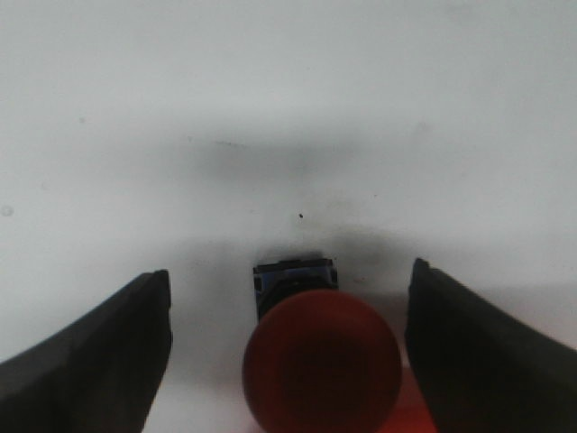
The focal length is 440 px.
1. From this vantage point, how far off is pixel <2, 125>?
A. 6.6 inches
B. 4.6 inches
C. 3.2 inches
A
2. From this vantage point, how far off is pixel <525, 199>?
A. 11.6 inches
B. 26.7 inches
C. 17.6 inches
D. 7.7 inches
D
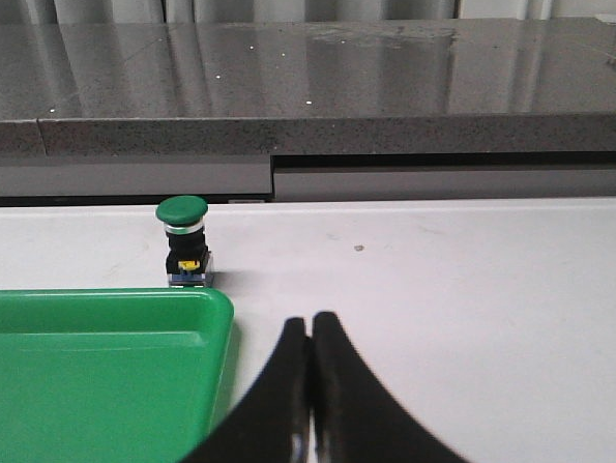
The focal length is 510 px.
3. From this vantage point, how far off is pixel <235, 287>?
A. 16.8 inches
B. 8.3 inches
A
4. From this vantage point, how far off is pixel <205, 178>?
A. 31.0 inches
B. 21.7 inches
B
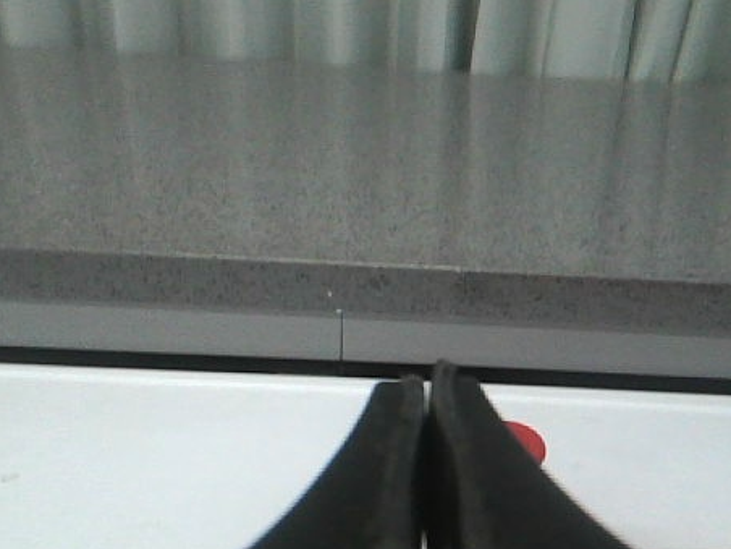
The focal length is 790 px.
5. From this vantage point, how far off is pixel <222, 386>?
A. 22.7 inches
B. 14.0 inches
A
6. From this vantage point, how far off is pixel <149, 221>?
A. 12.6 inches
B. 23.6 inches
B
